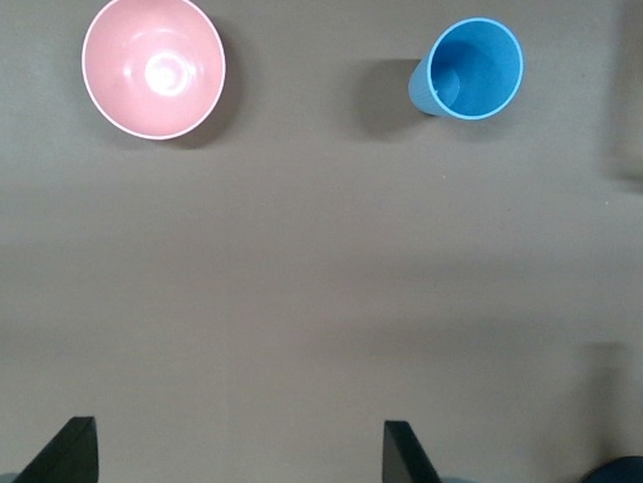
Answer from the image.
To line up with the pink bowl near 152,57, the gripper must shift left.
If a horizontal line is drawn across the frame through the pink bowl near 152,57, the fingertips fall below it.
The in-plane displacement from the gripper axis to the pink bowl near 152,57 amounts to 11 cm to the left and 22 cm up.
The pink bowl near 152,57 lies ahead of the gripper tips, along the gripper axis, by 36 cm.
